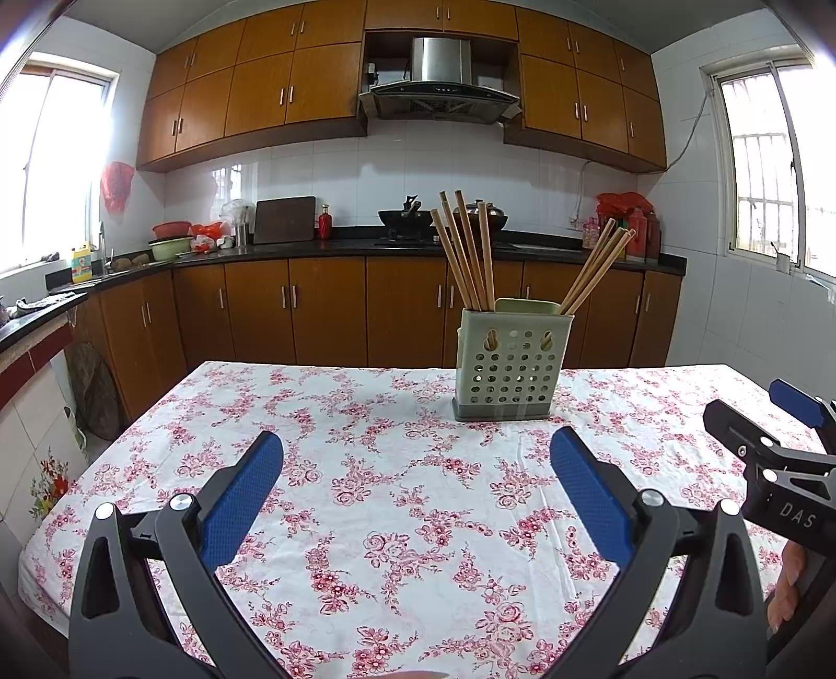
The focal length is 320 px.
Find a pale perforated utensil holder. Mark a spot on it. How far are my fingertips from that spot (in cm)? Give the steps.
Where the fingertips would meet: at (416, 423), depth ≈ 13.1 cm
Pale perforated utensil holder: at (509, 380), depth ≈ 36.7 cm
Ahead = object depth − fingertip depth = 36.7 − 13.1 = 23.6 cm
Right of the fingertips ≈ 10.9 cm
Down from the fingertips ≈ 1.3 cm
Distance = √(ahead² + right² + down²) = √(23.6² + 10.9² + 1.3²) = 26.0 cm
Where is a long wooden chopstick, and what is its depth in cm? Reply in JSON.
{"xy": [628, 234], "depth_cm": 27.3}
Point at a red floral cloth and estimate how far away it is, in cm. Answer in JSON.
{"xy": [410, 538], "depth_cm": 21.9}
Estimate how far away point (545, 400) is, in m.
0.381
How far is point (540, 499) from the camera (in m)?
0.255
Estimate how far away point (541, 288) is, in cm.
149.3
